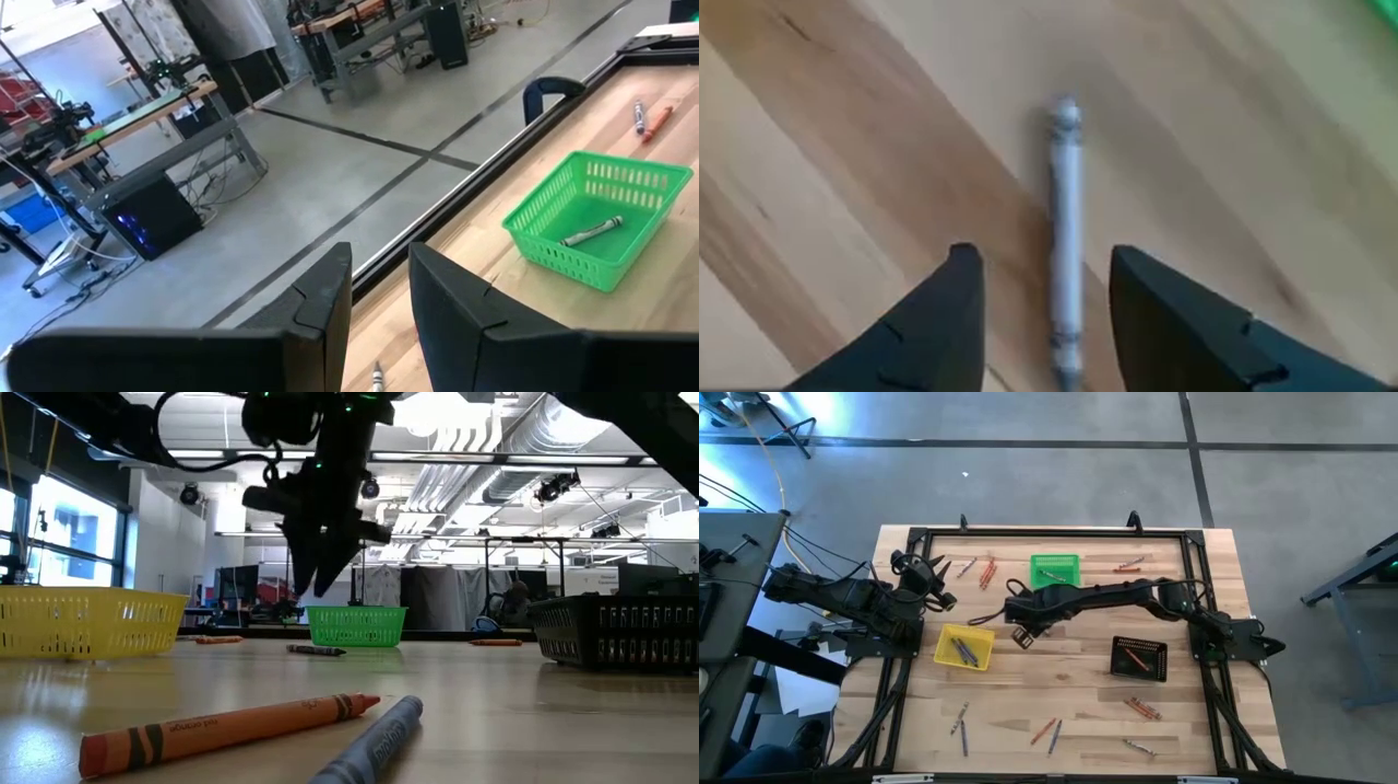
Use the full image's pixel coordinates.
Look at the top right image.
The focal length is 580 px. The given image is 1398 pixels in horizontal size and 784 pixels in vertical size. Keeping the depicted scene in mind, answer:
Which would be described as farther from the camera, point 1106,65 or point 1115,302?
point 1106,65

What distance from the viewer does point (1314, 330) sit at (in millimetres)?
184

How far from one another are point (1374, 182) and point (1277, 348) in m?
0.135

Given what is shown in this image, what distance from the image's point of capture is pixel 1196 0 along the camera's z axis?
173 millimetres

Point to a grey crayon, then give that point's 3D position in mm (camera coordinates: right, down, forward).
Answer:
(1063, 247), at (4, 15, 170)

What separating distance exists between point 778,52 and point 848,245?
60mm

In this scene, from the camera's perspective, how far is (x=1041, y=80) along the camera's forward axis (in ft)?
0.560

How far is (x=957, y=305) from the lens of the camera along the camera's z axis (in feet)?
0.256

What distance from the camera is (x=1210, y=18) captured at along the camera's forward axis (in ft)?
0.571

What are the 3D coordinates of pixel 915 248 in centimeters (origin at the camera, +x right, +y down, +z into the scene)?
(-4.0, 1.6, 17.0)

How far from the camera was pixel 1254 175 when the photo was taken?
0.587ft

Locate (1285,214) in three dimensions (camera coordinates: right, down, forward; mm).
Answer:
(70, 5, 181)

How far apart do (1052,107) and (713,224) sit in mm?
106

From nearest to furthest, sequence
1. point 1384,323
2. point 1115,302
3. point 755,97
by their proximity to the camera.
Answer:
point 1115,302, point 755,97, point 1384,323

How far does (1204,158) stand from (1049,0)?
0.215ft

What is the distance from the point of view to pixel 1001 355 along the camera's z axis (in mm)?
175

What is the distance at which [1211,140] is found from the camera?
0.580 ft
